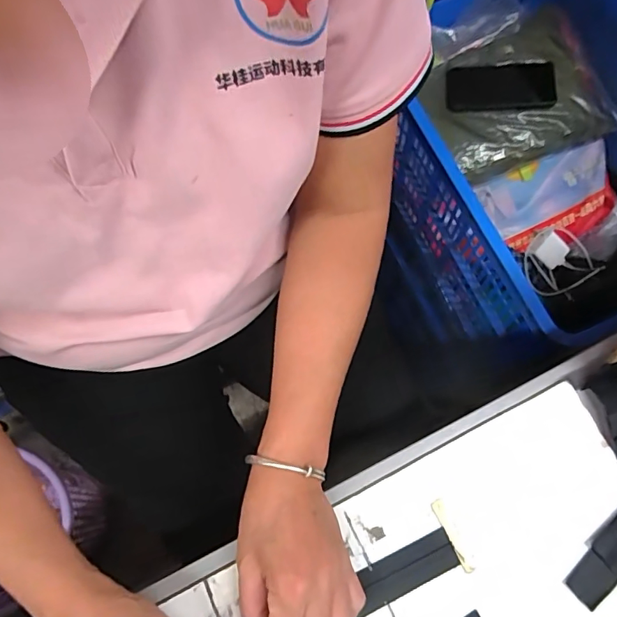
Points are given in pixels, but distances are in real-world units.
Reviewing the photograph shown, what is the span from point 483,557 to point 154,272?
0.322 meters

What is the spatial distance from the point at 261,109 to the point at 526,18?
2.618 feet

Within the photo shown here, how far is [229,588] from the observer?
334 millimetres

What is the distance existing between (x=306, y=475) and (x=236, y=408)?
243 millimetres

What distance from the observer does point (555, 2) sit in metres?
0.829

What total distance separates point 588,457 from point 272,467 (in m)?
0.263

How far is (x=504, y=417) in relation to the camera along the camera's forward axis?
1.257 ft

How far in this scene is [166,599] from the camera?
0.329m

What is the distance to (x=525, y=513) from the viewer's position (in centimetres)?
35.0

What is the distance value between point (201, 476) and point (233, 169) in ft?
1.169

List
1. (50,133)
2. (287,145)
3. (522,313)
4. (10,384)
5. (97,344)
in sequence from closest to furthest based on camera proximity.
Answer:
(50,133) → (287,145) → (97,344) → (10,384) → (522,313)

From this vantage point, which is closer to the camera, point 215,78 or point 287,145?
point 215,78

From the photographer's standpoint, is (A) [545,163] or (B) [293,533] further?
(A) [545,163]

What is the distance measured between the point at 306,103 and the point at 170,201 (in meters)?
0.101

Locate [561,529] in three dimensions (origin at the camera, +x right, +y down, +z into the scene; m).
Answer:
(0.201, 0.175, 0.344)

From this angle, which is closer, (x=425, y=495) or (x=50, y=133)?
(x=50, y=133)

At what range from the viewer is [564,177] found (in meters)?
0.813

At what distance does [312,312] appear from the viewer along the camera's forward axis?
1.201ft

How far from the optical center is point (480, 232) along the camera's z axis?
2.035 ft

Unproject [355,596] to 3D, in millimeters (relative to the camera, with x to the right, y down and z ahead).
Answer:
(33, 204, 310)

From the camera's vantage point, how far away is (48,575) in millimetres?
298

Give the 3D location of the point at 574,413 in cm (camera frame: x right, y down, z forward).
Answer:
(22.8, 9.0, 38.2)

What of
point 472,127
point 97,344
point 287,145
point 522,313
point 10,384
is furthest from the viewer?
point 472,127
